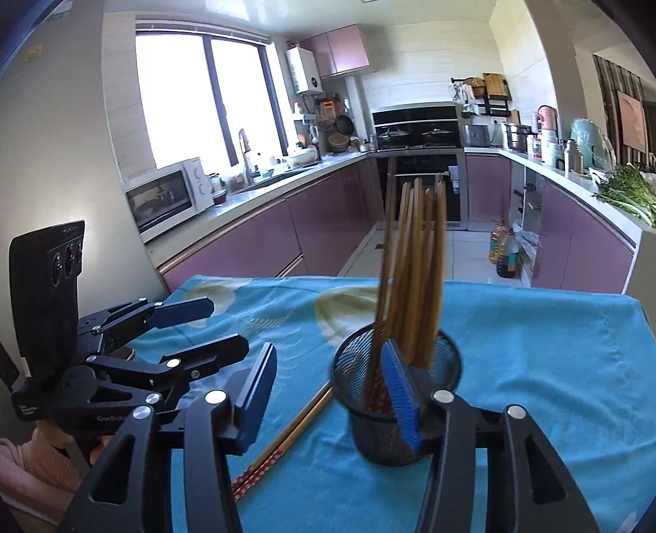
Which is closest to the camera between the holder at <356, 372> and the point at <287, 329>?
The nearer one is the holder at <356, 372>.
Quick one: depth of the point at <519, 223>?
Approximately 1.46 m.
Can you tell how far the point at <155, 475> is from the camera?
0.04 m from the camera.
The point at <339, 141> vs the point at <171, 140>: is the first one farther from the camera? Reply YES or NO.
YES.
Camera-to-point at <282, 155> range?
2.35 m, roughly.
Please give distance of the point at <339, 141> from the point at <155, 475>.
About 2.96 m apart.
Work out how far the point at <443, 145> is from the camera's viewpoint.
The point at <443, 145> sits about 2.05 m away.
